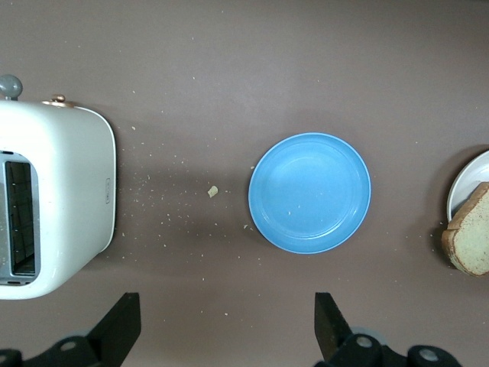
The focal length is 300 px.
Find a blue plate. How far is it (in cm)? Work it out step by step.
Location: (309, 193)
Edges: (248, 193), (370, 193)
Size in pixels = 370 - 248 = 122 px
True size ≈ 19.9 cm
Depth = focal length × true size / size in pixels = 300 × 19.9 / 122 = 48.9 cm
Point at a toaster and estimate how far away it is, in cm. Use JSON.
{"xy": [56, 143], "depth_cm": 31.0}
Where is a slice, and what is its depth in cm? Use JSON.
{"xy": [466, 236], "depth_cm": 47.2}
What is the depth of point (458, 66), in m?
0.470
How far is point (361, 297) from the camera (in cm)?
54.0
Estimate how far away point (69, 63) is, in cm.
43.6
